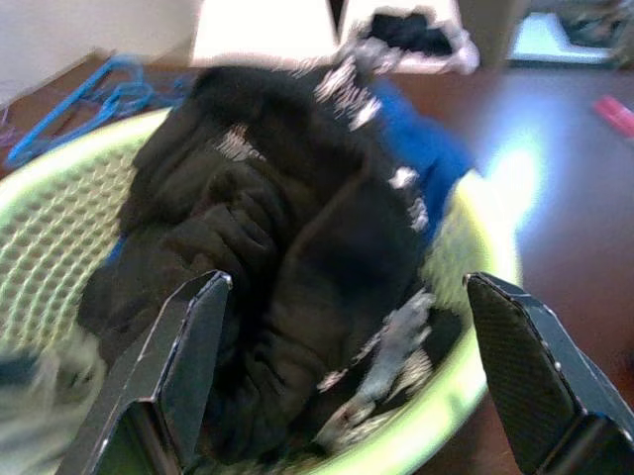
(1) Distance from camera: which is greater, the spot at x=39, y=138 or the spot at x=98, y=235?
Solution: The spot at x=39, y=138.
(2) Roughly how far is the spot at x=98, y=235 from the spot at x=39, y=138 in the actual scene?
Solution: 335 mm.
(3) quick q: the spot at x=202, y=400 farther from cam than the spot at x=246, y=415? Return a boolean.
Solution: False
